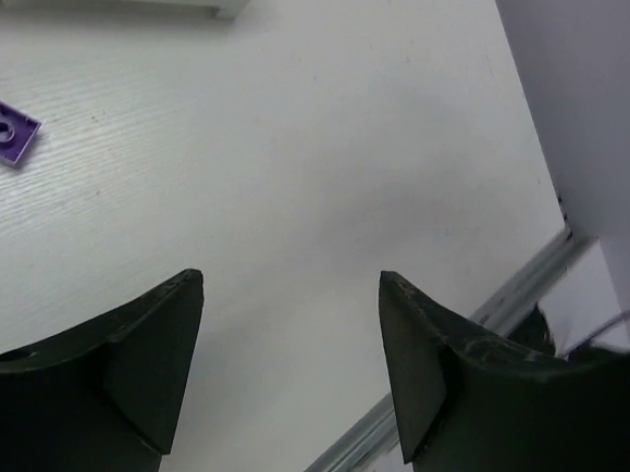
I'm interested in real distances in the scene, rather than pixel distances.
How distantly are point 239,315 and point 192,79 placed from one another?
0.196m

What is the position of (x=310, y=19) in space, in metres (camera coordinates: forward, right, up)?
(0.400, -0.004, 0.206)

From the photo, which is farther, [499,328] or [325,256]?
[499,328]

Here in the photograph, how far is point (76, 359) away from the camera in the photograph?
0.071 meters

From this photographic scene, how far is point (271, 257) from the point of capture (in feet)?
1.220

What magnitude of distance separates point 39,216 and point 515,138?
0.546 meters

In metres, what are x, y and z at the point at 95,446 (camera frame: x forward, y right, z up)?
(0.075, -0.039, -0.038)

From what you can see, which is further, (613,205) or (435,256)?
(613,205)

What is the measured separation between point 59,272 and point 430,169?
0.374 meters

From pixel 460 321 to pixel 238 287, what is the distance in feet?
0.908

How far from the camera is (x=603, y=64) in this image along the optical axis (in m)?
0.546

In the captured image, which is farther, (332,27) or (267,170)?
(332,27)

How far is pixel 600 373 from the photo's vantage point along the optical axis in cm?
4.1

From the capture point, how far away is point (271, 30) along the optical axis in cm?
37.7

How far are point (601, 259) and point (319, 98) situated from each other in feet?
1.770

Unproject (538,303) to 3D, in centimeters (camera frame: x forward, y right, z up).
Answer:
(57.5, 29.8, -9.1)

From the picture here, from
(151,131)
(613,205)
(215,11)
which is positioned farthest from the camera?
(613,205)

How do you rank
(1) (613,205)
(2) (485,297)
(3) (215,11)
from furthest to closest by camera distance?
1. (1) (613,205)
2. (2) (485,297)
3. (3) (215,11)

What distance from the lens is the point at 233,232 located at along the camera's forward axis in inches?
13.94

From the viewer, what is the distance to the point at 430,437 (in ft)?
0.285

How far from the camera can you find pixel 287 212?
1.253 ft

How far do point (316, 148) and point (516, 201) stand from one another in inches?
12.32

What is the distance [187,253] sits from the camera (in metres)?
0.333
